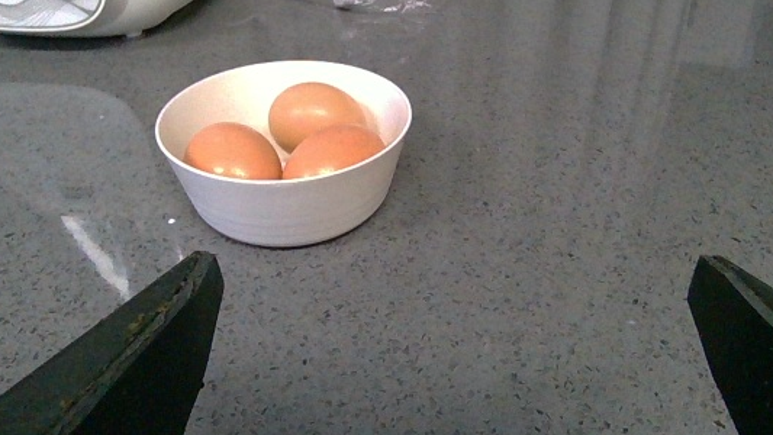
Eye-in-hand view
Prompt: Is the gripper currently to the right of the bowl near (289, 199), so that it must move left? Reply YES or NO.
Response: YES

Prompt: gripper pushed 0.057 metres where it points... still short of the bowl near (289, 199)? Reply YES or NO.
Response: YES

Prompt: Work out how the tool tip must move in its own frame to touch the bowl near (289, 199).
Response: left: 0.052 metres, down: 0.066 metres, forward: 0.112 metres

